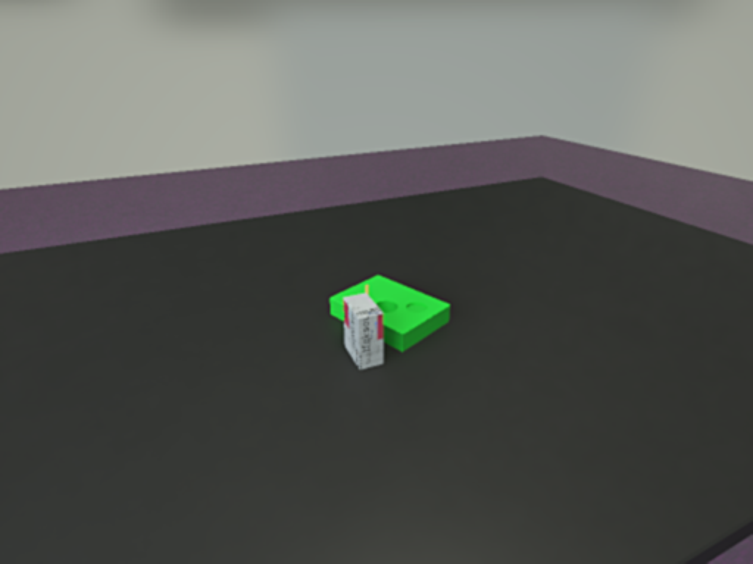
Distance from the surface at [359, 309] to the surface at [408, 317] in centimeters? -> 9 cm
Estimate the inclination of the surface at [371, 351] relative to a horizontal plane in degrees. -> 90 degrees
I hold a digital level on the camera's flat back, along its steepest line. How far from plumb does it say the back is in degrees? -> 27 degrees
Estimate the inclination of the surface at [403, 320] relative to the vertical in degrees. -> 90 degrees
